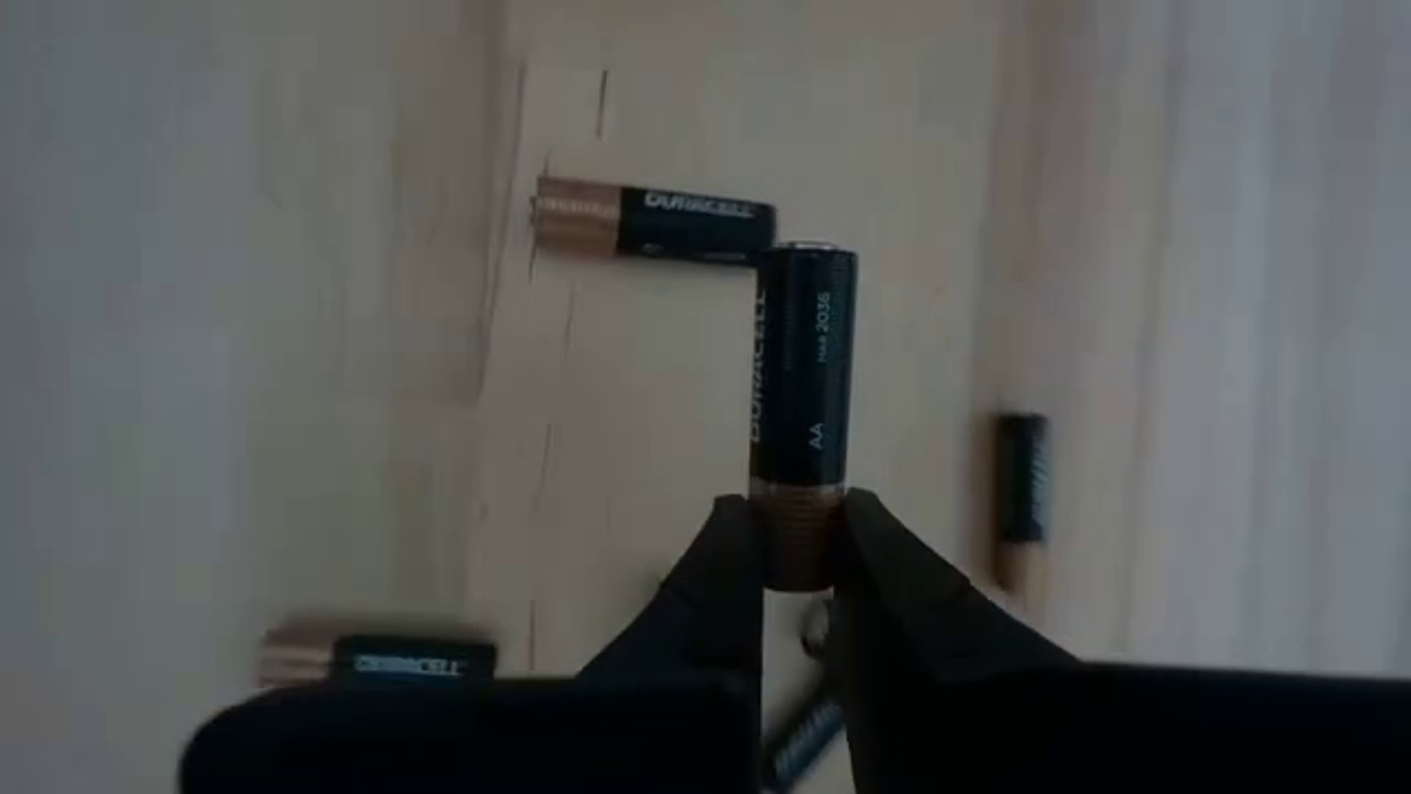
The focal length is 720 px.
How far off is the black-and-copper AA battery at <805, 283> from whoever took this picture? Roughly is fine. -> about 9 cm
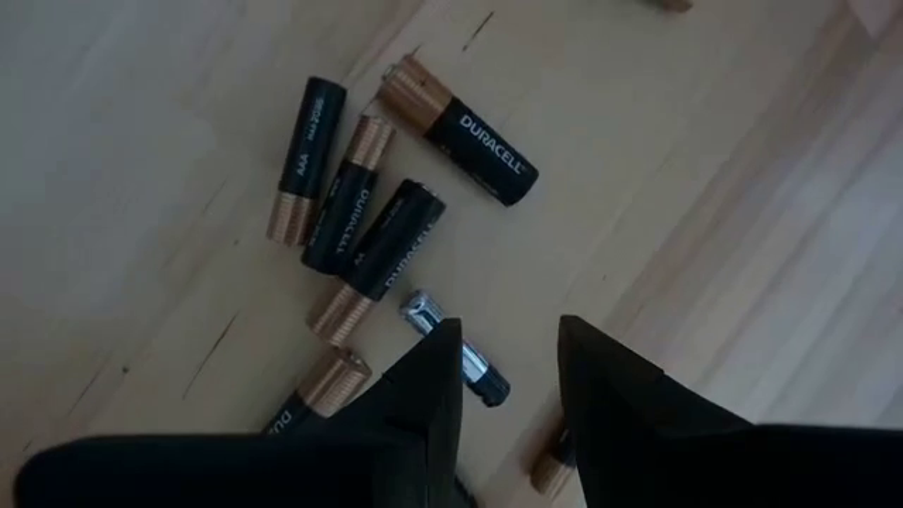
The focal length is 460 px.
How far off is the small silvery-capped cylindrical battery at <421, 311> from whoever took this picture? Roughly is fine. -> about 13 cm
